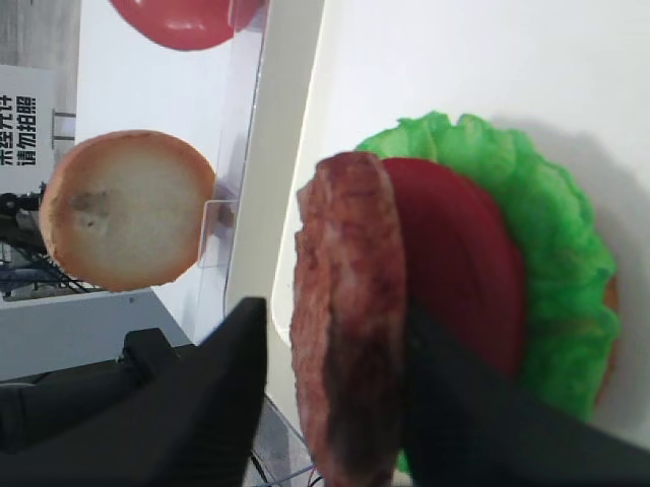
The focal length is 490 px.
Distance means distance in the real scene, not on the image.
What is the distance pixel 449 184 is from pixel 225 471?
0.090 meters

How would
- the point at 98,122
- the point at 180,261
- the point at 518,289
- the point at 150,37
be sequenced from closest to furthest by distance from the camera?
the point at 518,289, the point at 150,37, the point at 180,261, the point at 98,122

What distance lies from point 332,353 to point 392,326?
0.013m

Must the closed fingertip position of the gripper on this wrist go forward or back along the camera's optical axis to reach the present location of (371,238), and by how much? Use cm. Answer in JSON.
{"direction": "back", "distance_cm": 2.0}

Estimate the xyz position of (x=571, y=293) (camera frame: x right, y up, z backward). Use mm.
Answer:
(59, -16, -121)

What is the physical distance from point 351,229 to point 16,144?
3.250 m

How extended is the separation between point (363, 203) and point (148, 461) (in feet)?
0.210

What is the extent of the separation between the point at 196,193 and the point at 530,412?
0.842 feet

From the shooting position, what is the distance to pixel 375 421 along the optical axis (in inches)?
3.97

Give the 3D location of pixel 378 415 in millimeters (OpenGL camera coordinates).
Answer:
(10, -38, -101)

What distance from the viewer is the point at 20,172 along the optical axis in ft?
9.343

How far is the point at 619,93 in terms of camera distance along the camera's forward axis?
0.438 feet

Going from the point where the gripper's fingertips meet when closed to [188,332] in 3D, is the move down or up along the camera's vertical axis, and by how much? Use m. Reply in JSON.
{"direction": "down", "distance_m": 0.057}

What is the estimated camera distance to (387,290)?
0.101 metres

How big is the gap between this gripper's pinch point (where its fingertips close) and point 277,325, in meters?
0.165

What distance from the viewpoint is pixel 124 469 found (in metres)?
0.054

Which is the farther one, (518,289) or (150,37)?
(150,37)

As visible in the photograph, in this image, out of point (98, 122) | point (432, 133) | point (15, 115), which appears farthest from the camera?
point (15, 115)

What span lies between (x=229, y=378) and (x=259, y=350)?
0.029 meters

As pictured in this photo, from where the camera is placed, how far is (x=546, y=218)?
0.414 feet

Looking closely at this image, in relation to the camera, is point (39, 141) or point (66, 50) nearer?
point (39, 141)

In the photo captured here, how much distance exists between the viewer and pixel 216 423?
0.249 ft

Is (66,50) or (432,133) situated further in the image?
(66,50)

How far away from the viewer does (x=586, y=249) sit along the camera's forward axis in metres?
0.117

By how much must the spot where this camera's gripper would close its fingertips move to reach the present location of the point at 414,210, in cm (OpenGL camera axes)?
(2.6, 3.0, -2.2)

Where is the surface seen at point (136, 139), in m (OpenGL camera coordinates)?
(-0.105, 0.049, -0.274)

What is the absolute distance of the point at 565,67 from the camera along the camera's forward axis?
145 millimetres
